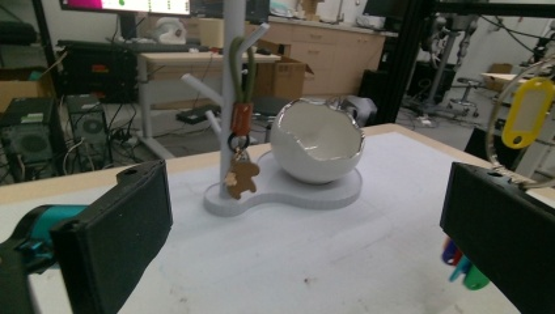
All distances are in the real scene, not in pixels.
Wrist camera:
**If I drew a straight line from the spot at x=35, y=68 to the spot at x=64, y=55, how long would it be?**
approximately 0.7 feet

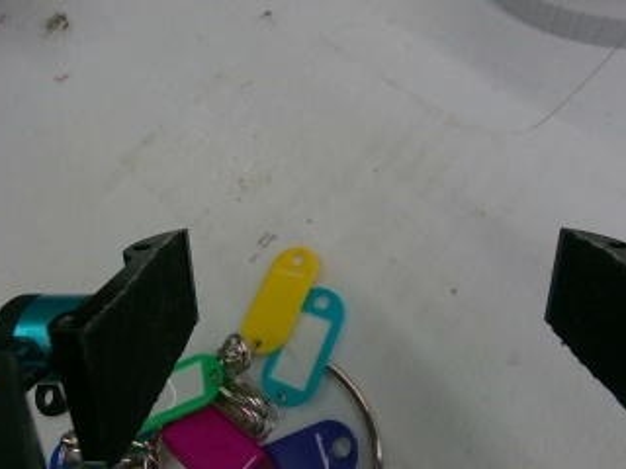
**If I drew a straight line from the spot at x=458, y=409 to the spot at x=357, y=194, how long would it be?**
approximately 0.3 feet

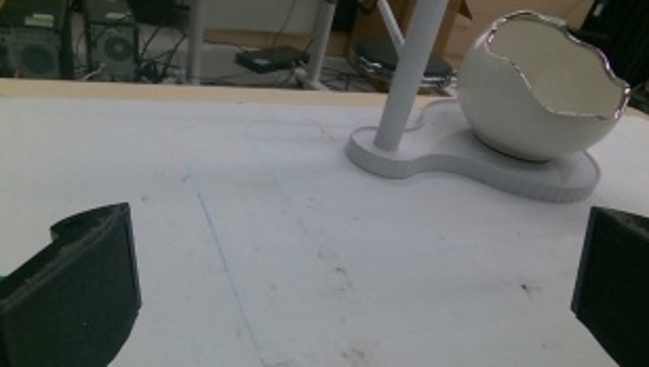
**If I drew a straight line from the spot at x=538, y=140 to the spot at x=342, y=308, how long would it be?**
approximately 0.8 feet

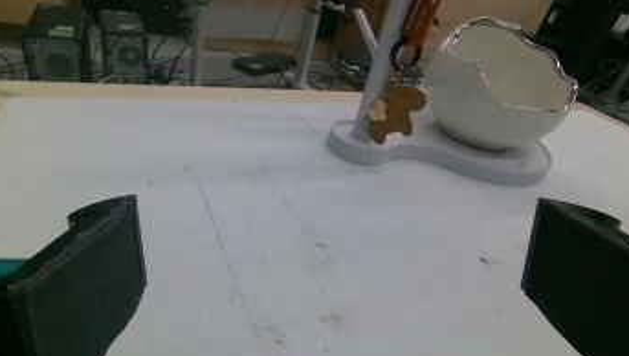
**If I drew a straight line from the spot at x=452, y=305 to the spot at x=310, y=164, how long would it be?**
approximately 0.5 feet

